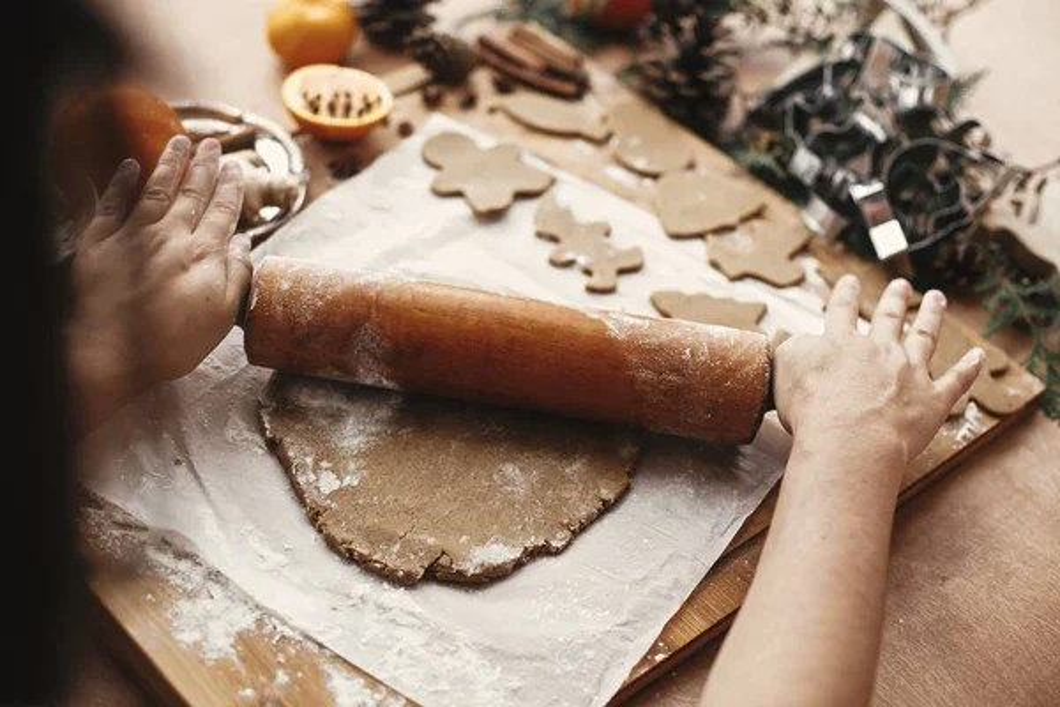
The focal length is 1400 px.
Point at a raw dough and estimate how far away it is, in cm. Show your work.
Pixel: (442, 478)
Edges: (272, 446), (615, 499)
Size in pixels = √((615 - 272)² + (499 - 446)²) = 347 px
Real size ≈ 17.5 cm
Distance from the camera = focal length × real size / size in pixels = 1400 × 17.5 / 347 = 70.6 cm
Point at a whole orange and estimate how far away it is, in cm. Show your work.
Pixel: (108, 136)
Edges: (53, 172), (166, 103)
Size in pixels = √((166 - 53)² + (172 - 103)²) = 132 px
Real size ≈ 6.6 cm
Distance from the camera = focal length × real size / size in pixels = 1400 × 6.6 / 132 = 70.0 cm
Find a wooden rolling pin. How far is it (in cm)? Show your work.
Pixel: (506, 350)
Edges: (248, 308), (767, 393)
Size in pixels = √((767 - 248)² + (393 - 308)²) = 526 px
Real size ≈ 26.9 cm
Distance from the camera = focal length × real size / size in pixels = 1400 × 26.9 / 526 = 71.6 cm
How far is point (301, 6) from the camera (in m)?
0.934
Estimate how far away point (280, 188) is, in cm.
81.6
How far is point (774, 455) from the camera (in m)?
0.740
